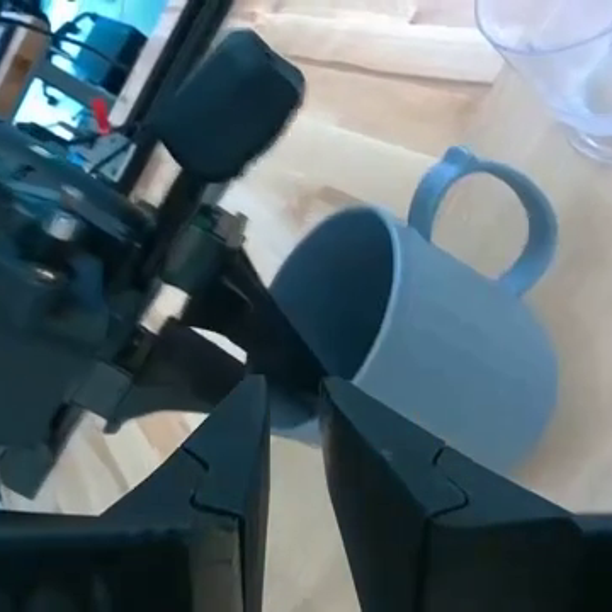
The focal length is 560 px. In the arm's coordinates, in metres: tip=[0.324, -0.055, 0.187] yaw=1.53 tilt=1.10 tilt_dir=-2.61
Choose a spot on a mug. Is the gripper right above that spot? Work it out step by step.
Mug: pixel (444, 342)
Spot straight below the gripper: (584, 489)
Error right in the picture ≈ -0.004 m
Error up in the picture ≈ 0.036 m
Picture right, in the arm's axes = (cos(yaw), sin(yaw)) = (cos(1.53), sin(1.53)) = (0.041, 0.999)
Picture up, in the arm's axes = (-sin(yaw), cos(yaw)) = (-0.999, 0.041)
Move = error right × picture right + error up × picture up = -0.004 × (0.041, 0.999) + 0.036 × (-0.999, 0.041) = (-0.036, -0.003) m
Goal = tip + move = (0.324, -0.055) + (-0.036, -0.003) = (0.288, -0.058) m
Length of the move = √((-0.036)² + (-0.003)²) = 0.036 m
Lined up (within 0.02 m)? 0.036 ≥ 0.02, so no
